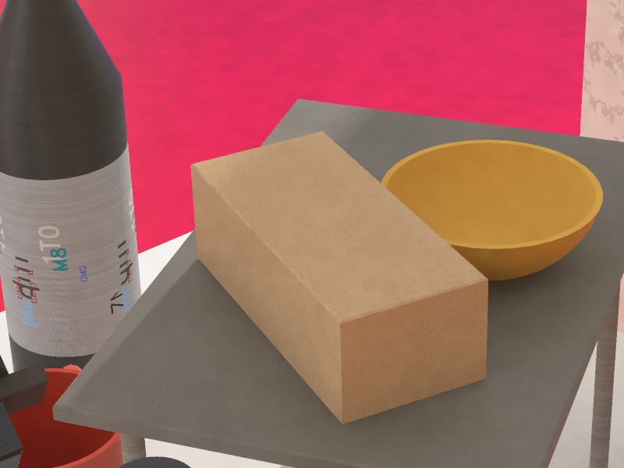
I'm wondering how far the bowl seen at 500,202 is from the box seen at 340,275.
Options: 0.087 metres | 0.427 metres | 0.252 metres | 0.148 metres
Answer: 0.148 metres
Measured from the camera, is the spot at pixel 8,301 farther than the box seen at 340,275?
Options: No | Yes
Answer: Yes
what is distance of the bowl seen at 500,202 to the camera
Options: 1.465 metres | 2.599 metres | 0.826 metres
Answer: 0.826 metres
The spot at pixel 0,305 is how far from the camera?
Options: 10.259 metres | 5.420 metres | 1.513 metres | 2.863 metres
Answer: 2.863 metres
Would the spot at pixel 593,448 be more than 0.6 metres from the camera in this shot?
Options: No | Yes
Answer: Yes
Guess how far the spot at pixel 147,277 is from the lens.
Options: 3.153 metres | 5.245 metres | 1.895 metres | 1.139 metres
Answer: 1.139 metres
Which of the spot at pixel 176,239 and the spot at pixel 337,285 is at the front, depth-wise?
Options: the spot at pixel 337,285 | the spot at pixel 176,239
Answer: the spot at pixel 337,285
